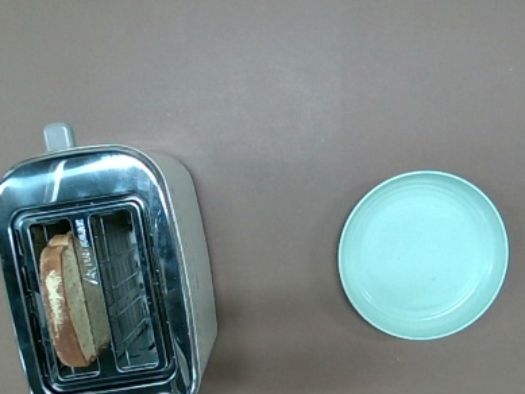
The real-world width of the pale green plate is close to 19.7 cm.
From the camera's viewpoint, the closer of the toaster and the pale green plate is the toaster.
